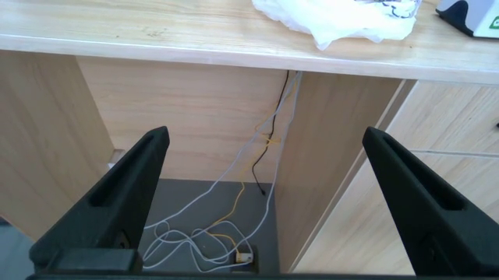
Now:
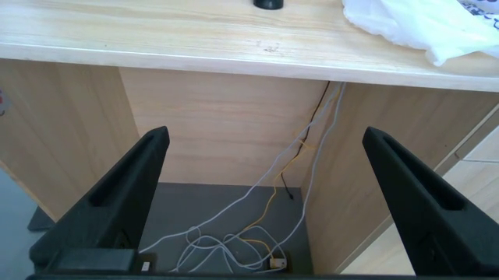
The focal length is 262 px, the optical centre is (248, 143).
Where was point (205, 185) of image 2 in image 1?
[178, 180]
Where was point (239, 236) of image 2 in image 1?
[207, 231]
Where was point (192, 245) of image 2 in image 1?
[159, 239]
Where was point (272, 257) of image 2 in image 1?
[238, 252]
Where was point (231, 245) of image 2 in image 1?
[199, 239]
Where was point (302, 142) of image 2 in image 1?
[269, 137]
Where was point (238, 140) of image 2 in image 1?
[205, 134]
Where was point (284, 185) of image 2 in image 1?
[255, 181]
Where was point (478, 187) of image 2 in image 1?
hidden
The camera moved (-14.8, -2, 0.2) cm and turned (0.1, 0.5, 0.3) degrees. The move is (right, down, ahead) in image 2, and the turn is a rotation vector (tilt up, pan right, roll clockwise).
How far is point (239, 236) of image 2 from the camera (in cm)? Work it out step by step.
In image 1: (207, 231)
Lens distortion: small
Corrected for the turn = (207, 231) rotated by (-0.1, -0.5, -0.3) degrees = (205, 232)
Disparity in x = 205 - 239 = -34 px
Pixels from centre = 205 - 248 = -43 px
Depth = (focal length * move right - pixels from centre * move ahead) / disparity = (262 * (-14.8) - (-43) * 0.2) / (-34) = (-3877.6 - (-8.6)) / (-34) = -3869 / (-34) = 113.8 cm
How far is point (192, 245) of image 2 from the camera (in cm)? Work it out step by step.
In image 1: (159, 239)
Lens distortion: small
Corrected for the turn = (159, 239) rotated by (-0.1, -0.5, -0.3) degrees = (157, 240)
Disparity in x = 157 - 192 = -35 px
Pixels from centre = 157 - 248 = -91 px
Depth = (focal length * move right - pixels from centre * move ahead) / disparity = (262 * (-14.8) - (-91) * 0.2) / (-35) = (-3877.6 - (-18.2)) / (-35) = -3859.4 / (-35) = 110.3 cm
